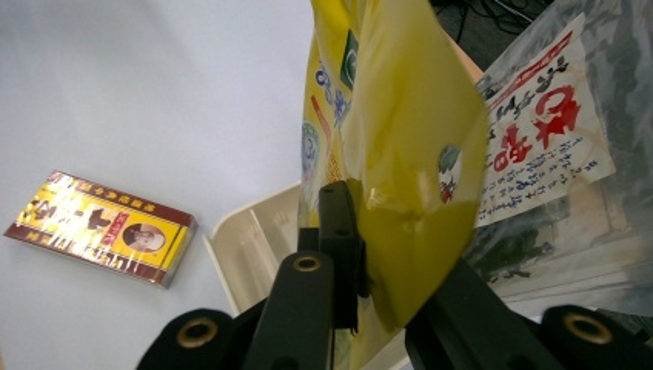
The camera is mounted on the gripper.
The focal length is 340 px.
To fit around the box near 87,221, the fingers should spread 5.8 centimetres.
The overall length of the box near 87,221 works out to 12.3 centimetres.
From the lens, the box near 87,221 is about 25.9 centimetres away.
